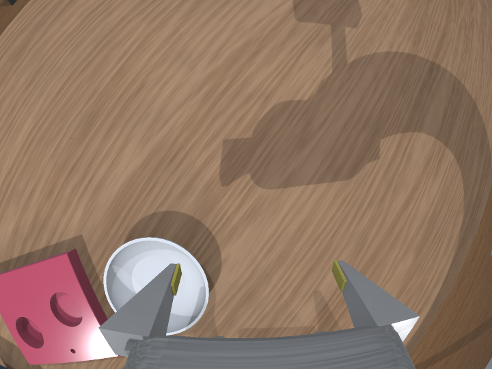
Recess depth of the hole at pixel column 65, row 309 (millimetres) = 8
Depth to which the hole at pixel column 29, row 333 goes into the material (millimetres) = 15
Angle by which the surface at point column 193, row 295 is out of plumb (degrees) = 56
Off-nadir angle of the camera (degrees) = 10
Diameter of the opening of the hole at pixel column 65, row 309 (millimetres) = 35
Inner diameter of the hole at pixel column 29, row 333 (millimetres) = 37
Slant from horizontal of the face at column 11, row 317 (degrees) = 0
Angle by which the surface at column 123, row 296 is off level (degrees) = 40
